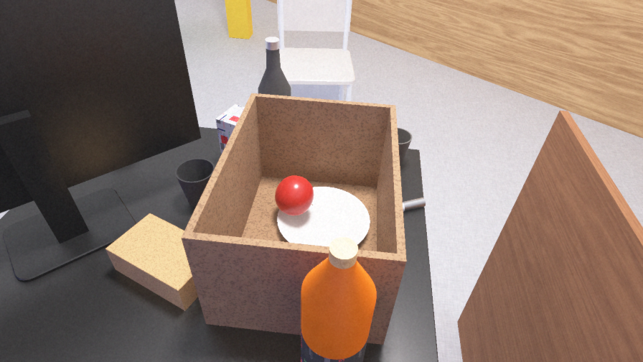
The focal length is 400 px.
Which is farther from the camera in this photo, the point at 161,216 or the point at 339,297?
the point at 161,216

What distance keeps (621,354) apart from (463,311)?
89.0cm

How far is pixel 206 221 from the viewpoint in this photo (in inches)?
23.61

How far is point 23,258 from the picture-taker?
29.91 inches

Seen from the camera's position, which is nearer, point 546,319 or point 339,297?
point 339,297

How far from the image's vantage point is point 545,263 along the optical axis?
95.6cm

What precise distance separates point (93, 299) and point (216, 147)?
474 mm

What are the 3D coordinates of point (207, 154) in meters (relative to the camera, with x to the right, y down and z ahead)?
(-0.292, -0.067, 1.035)

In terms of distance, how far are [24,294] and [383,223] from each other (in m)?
0.652

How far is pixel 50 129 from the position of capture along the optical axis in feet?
2.273

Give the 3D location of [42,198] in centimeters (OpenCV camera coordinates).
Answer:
(-49.8, 3.1, 72.0)

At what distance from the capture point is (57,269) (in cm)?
75.2

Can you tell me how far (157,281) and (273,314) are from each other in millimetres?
209

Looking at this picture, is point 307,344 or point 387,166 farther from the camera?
point 387,166

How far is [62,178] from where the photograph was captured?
72.3 centimetres

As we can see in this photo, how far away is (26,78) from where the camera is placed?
2.070 ft

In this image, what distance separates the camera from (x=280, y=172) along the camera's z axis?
95.9 cm
